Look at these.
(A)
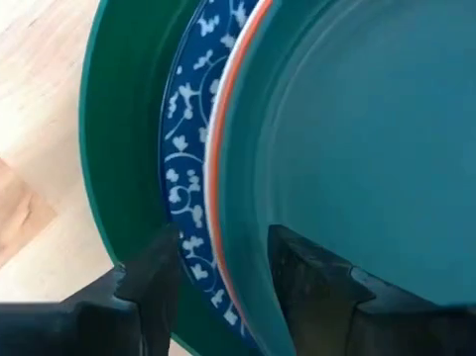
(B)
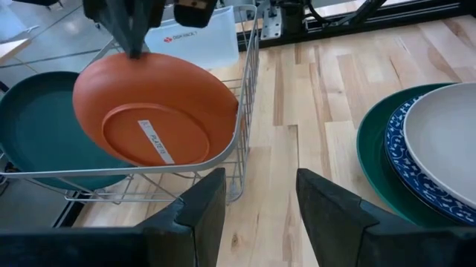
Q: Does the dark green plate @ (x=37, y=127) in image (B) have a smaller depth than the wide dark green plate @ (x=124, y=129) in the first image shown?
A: No.
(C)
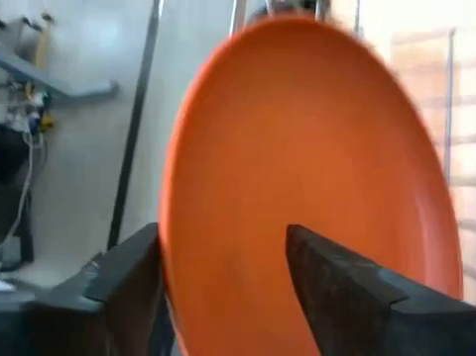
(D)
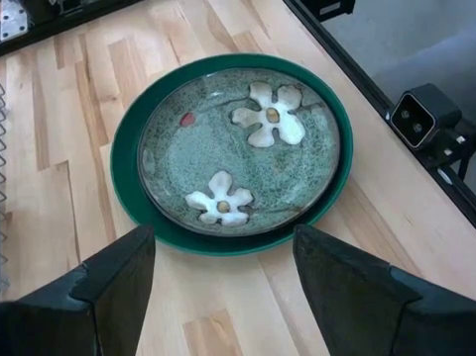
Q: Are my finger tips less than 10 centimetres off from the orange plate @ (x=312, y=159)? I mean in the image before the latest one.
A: Yes.
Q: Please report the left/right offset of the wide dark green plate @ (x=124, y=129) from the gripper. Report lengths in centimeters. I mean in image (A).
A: Left 3.8 centimetres.
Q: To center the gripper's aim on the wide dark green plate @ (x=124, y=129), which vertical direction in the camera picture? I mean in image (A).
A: Up.
